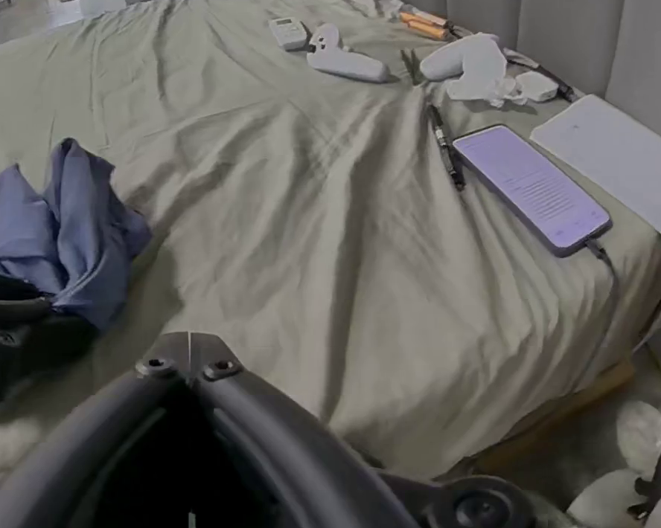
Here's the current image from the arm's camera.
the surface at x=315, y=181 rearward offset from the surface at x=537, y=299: 81 mm
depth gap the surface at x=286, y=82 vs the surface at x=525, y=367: 242 mm
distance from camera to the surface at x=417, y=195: 366 mm
